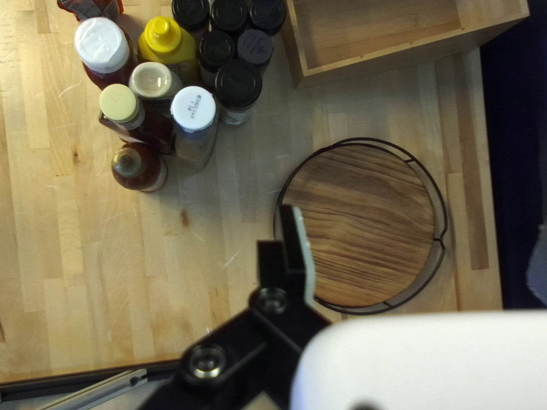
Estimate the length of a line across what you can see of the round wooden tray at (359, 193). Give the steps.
True size ~ 22.8 cm
Edge pixels: (337, 146), (391, 298)
Size in pixels = sqrt((391 - 337)**2 + (298 - 146)**2) = 161 px
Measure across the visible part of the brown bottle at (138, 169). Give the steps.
True size ~ 5.1 cm
Edge pixels: (132, 189), (147, 146)
Size in pixels = sqrt((147 - 132)**2 + (189 - 146)**2) = 46 px
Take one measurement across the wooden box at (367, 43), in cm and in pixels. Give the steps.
True size ~ 27.3 cm
Edge pixels: (285, 43), (482, 43)
Size in pixels = 482 - 285 = 197 px
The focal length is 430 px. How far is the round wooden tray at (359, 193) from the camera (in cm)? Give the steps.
Depth = focal length * true size / size in pixels = 430 * 22.8 / 161 = 60.9 cm
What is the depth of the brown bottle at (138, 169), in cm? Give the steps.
Depth = focal length * true size / size in pixels = 430 * 5.1 / 46 = 47.7 cm
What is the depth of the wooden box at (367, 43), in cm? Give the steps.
Depth = focal length * true size / size in pixels = 430 * 27.3 / 197 = 59.6 cm
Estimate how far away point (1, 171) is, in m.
0.594
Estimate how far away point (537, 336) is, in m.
0.076
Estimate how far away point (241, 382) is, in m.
0.099
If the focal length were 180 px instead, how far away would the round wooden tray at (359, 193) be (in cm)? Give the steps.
Depth = focal length * true size / size in pixels = 180 * 22.8 / 161 = 25.5 cm
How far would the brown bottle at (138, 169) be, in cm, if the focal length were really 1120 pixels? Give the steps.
Depth = focal length * true size / size in pixels = 1120 * 5.1 / 46 = 124.2 cm
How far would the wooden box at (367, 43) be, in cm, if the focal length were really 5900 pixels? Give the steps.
Depth = focal length * true size / size in pixels = 5900 * 27.3 / 197 = 817.6 cm
